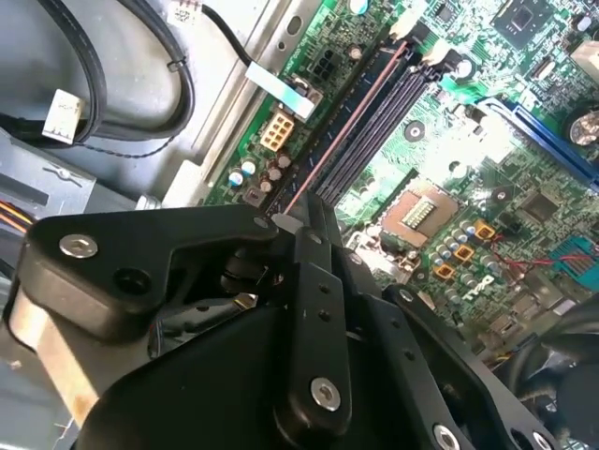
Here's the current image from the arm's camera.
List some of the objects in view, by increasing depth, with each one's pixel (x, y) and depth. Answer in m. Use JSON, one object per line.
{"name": "black cable", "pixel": [227, 32], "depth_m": 0.172}
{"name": "black cable", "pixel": [29, 131], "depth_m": 0.179}
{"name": "black cable", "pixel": [182, 115], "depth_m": 0.204}
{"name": "green computer motherboard", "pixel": [460, 204], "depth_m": 0.230}

